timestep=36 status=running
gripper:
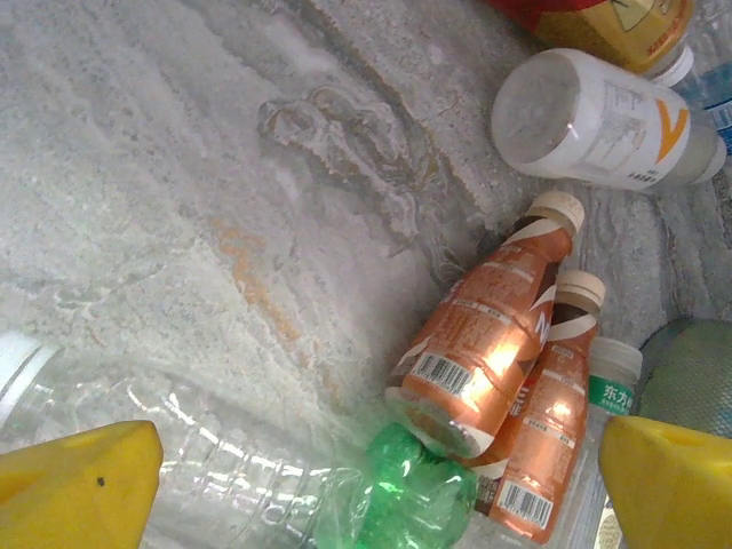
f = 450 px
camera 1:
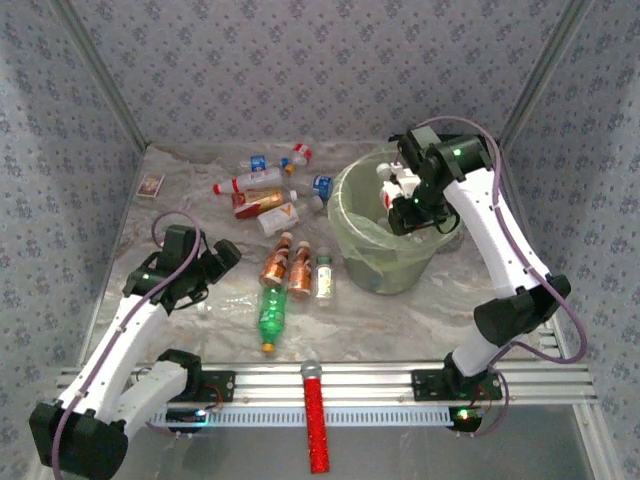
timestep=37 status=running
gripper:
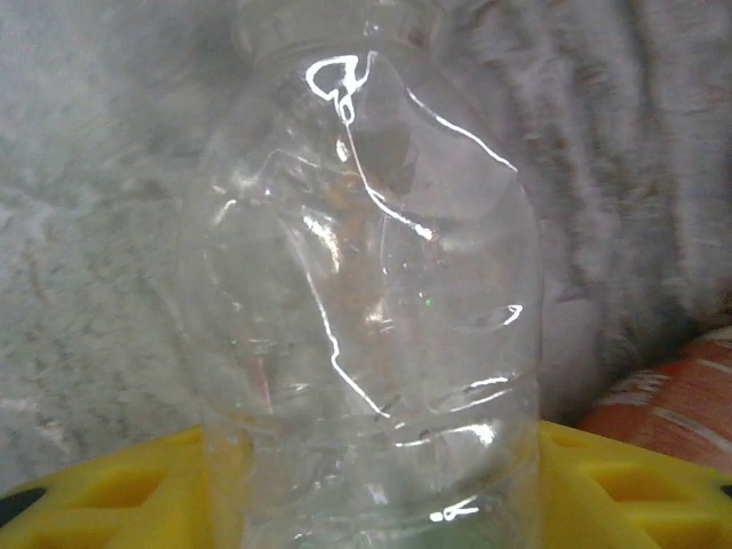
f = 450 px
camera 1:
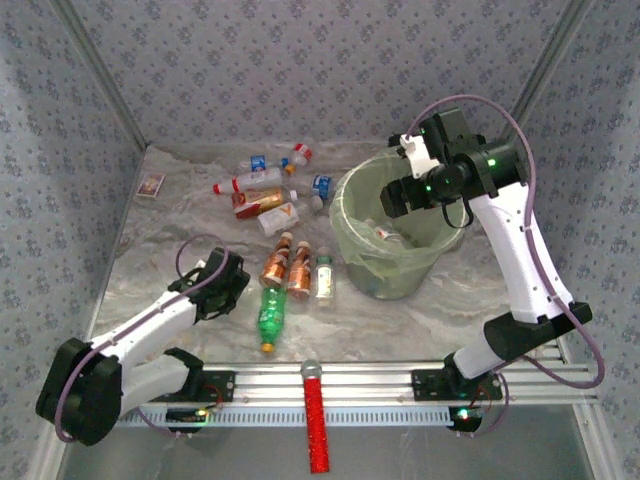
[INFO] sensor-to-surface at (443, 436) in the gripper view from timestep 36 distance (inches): 8.3
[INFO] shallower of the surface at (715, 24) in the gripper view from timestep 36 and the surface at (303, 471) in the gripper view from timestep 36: surface at (303, 471) in the gripper view from timestep 36
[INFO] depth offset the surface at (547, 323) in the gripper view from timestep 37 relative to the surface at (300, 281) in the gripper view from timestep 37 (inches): 2.1
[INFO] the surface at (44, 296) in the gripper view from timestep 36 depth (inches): 6.9
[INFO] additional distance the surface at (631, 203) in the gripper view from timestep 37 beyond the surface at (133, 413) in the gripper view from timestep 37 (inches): 2.3
